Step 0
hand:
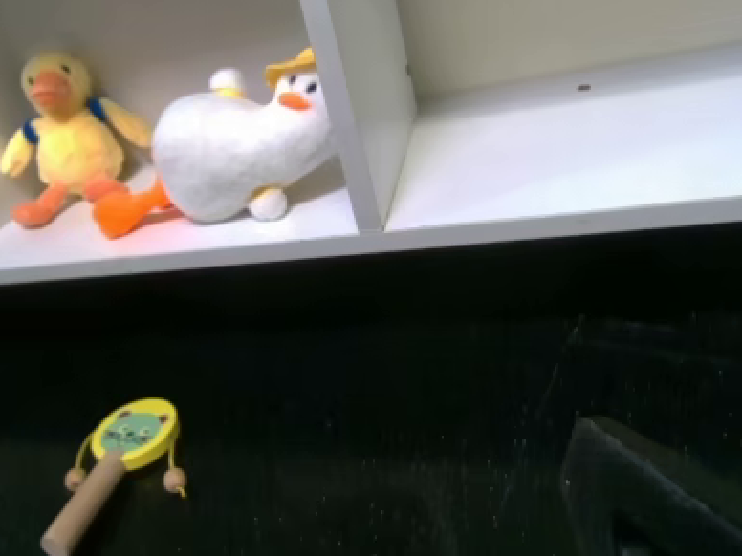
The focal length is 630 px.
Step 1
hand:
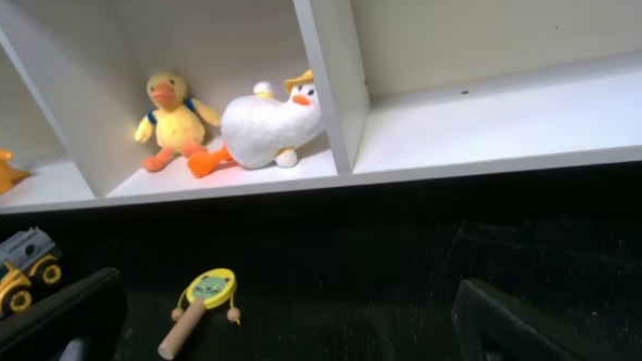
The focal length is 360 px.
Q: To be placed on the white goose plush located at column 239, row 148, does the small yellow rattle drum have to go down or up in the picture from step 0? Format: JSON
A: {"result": "up"}
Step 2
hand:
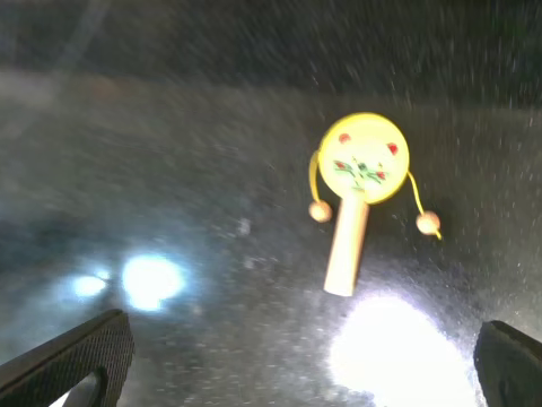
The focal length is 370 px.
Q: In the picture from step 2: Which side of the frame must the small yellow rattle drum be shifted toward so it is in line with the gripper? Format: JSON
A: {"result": "left"}
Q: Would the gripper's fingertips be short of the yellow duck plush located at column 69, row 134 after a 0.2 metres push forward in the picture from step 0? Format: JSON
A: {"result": true}
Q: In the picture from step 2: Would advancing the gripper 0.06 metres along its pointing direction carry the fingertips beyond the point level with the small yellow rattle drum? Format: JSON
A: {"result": false}
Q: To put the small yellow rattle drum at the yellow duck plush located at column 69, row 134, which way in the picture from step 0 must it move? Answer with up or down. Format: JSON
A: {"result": "up"}
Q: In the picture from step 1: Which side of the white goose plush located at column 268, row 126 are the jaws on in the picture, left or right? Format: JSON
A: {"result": "right"}
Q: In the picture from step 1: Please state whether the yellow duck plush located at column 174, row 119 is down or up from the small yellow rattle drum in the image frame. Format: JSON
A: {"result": "up"}
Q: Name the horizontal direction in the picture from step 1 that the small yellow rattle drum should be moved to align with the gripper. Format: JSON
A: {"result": "right"}
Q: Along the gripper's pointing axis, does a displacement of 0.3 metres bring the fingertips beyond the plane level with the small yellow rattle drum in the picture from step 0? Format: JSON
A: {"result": true}
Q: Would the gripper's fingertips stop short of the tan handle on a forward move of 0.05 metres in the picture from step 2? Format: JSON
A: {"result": true}
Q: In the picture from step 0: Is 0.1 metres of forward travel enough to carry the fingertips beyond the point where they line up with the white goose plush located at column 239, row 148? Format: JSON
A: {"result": false}
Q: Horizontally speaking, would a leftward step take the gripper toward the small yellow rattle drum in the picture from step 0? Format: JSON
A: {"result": true}
